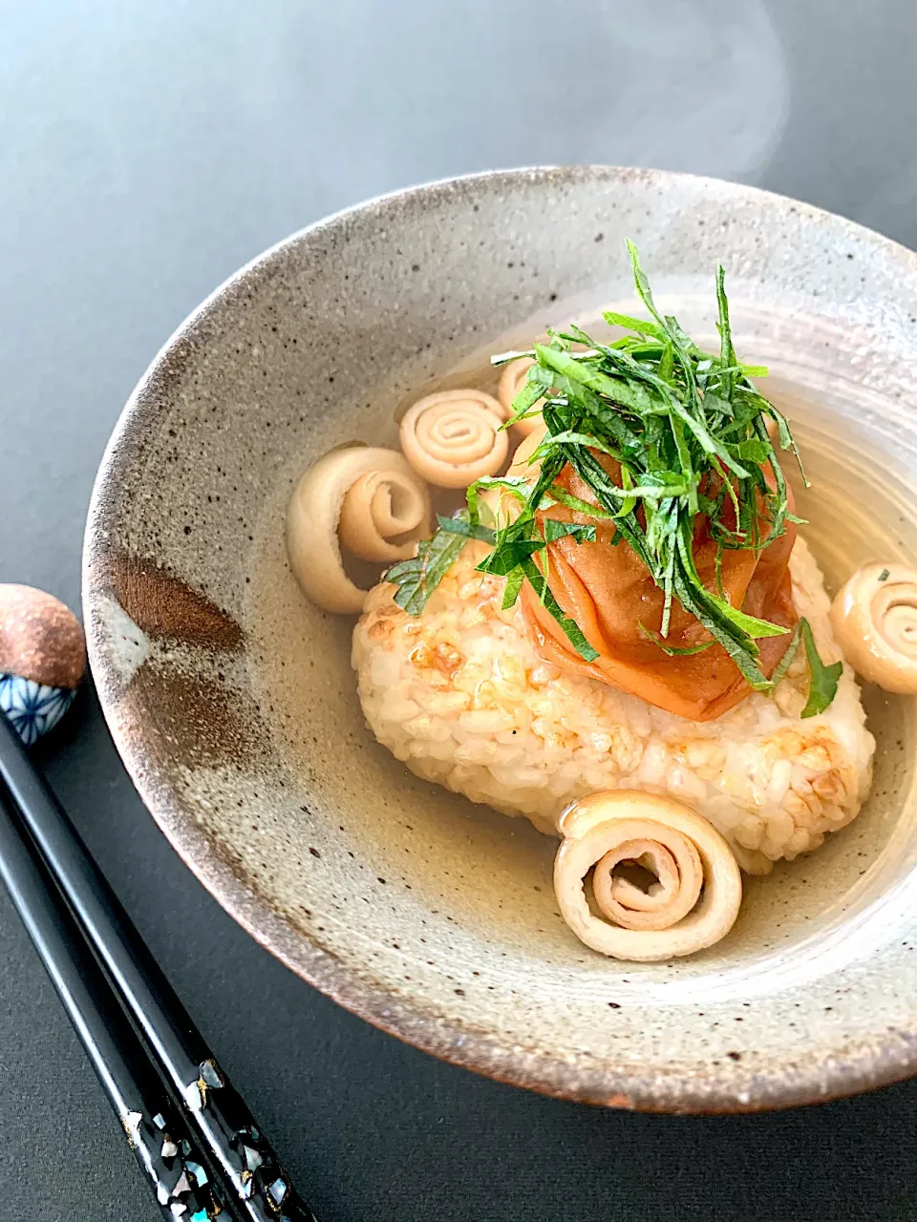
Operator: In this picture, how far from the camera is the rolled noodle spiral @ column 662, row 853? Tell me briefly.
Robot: Somewhere near 16.5 centimetres.
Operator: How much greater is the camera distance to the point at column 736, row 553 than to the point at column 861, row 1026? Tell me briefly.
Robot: 3.1 centimetres.
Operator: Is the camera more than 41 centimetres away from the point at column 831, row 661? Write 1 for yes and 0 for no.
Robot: 0
